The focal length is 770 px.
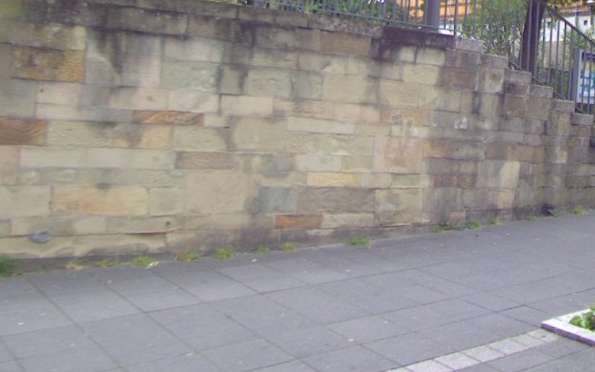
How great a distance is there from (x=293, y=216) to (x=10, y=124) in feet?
7.62

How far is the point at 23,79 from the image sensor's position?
19.6 ft

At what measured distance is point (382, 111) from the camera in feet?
23.7

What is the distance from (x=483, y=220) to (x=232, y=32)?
325 centimetres

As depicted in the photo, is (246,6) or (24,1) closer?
(24,1)

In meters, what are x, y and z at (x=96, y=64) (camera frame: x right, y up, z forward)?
(-1.50, 0.90, 6.17)

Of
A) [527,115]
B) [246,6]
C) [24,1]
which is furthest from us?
[527,115]

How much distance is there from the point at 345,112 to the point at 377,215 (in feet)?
3.30

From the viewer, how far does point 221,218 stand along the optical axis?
668 cm

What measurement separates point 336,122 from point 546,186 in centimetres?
290

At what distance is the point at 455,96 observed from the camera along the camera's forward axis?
7.62 meters

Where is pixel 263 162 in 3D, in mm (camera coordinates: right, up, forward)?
(-274, 205, 6759)

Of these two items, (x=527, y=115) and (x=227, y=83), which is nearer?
(x=227, y=83)

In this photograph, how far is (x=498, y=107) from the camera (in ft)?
26.1

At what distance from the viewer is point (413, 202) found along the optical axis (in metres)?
7.50

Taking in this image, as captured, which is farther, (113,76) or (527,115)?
(527,115)

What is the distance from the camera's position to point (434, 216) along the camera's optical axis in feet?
25.1

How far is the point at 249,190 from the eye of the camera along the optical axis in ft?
22.2

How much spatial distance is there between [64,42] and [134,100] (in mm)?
646

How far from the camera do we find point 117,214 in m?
6.37

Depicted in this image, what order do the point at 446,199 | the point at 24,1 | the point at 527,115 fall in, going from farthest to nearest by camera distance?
1. the point at 527,115
2. the point at 446,199
3. the point at 24,1

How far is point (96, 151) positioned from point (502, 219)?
165 inches

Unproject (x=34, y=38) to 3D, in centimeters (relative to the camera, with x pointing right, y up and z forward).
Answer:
(-190, 106, 600)
